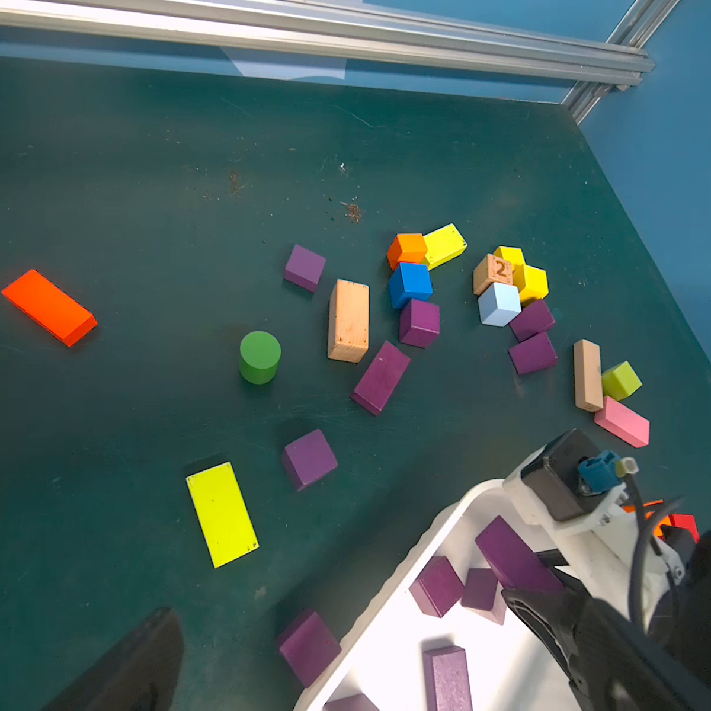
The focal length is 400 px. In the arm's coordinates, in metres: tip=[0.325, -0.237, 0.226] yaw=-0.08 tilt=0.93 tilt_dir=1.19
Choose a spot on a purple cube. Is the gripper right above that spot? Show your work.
Purple cube: pixel (307, 646)
Spot straight below the gripper: (269, 582)
Error right in the image: about 0.023 m
Error up in the image: about -0.033 m
Image right, in the arm's axes = (cos(yaw), sin(yaw)) = (cos(-0.08), sin(-0.08)) = (0.997, -0.080)
Image up, in the arm's axes = (-sin(yaw), cos(yaw)) = (0.080, 0.997)
Move = error right * image right + error up * image up = 0.023 * (0.997, -0.080) + (-0.033) * (0.080, 0.997) = (0.020, -0.035) m
Target = tip + move = (0.325, -0.237) + (0.020, -0.035) = (0.345, -0.272) m
Distance to move = sqrt(0.020^2 + (-0.035)^2) = 0.040 m
Lined up (within 0.02 m)? 0.040 >= 0.02, so no
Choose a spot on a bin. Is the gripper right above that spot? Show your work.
Bin: pixel (502, 646)
Spot straight below the gripper: (269, 582)
Error right in the image: about 0.186 m
Error up in the image: about -0.046 m
Image right, in the arm's axes = (cos(yaw), sin(yaw)) = (cos(-0.08), sin(-0.08)) = (0.997, -0.080)
Image up, in the arm's axes = (-sin(yaw), cos(yaw)) = (0.080, 0.997)
Move = error right * image right + error up * image up = 0.186 * (0.997, -0.080) + (-0.046) * (0.080, 0.997) = (0.182, -0.061) m
Target = tip + move = (0.325, -0.237) + (0.182, -0.061) = (0.507, -0.298) m
Distance to move = sqrt(0.182^2 + (-0.061)^2) = 0.192 m
Lined up (within 0.02 m)? 0.192 >= 0.02, so no
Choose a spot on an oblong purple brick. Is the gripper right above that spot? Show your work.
Oblong purple brick: pixel (514, 554)
Spot straight below the gripper: (269, 582)
Error right in the image: about 0.161 m
Error up in the image: about 0.016 m
Image right, in the arm's axes = (cos(yaw), sin(yaw)) = (cos(-0.08), sin(-0.08)) = (0.997, -0.080)
Image up, in the arm's axes = (-sin(yaw), cos(yaw)) = (0.080, 0.997)
Move = error right * image right + error up * image up = 0.161 * (0.997, -0.080) + 0.016 * (0.080, 0.997) = (0.162, 0.003) m
Target = tip + move = (0.325, -0.237) + (0.162, 0.003) = (0.487, -0.234) m
Distance to move = sqrt(0.162^2 + 0.003^2) = 0.162 m
Lined up (within 0.02 m)? 0.162 >= 0.02, so no
